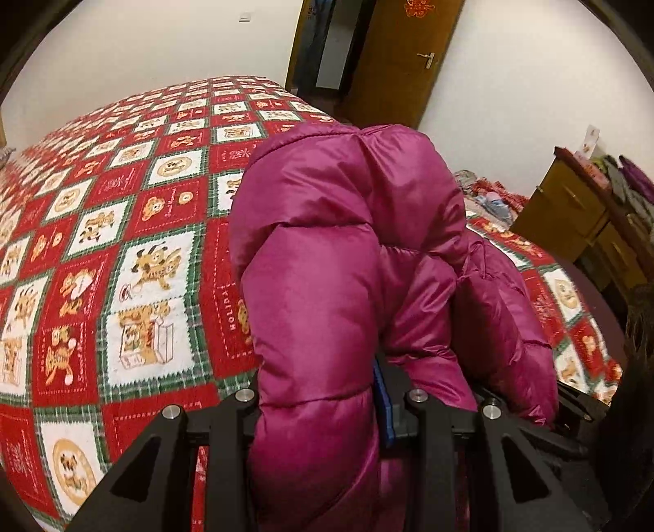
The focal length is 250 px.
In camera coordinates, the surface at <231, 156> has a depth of 252 millimeters.
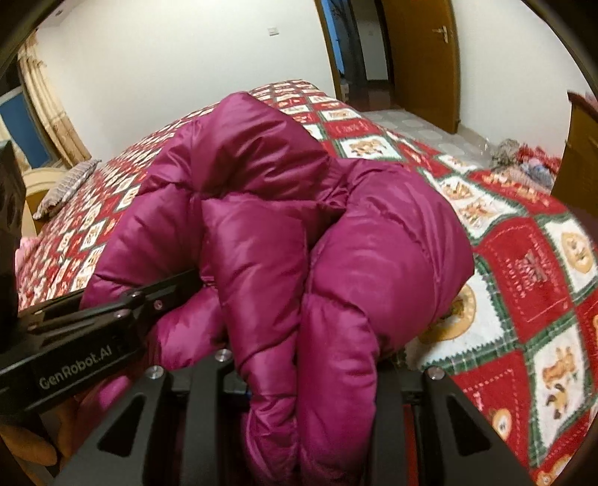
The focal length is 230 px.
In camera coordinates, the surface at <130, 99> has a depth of 1273 millimeters.
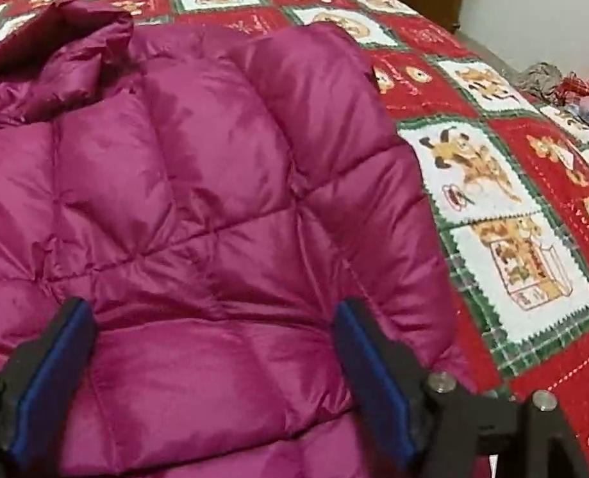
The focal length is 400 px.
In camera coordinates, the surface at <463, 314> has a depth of 136 millimeters.
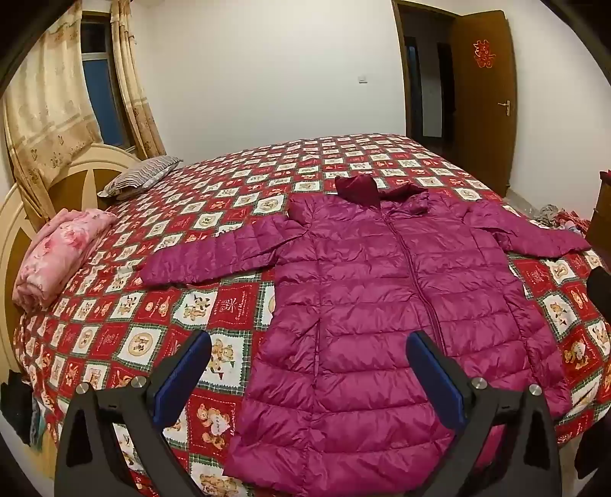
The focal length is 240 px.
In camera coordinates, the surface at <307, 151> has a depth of 1034 millimeters.
